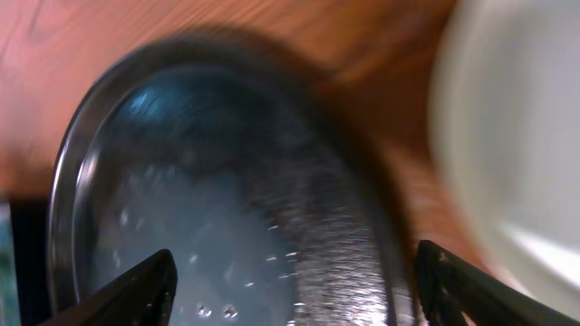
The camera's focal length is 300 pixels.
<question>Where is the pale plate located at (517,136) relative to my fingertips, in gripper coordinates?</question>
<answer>Right 0.100 metres, up 0.029 metres, forward 0.049 metres.</answer>
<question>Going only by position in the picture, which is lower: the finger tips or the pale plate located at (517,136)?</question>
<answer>The finger tips.</answer>
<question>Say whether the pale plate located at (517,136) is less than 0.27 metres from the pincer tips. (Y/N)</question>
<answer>Y.</answer>
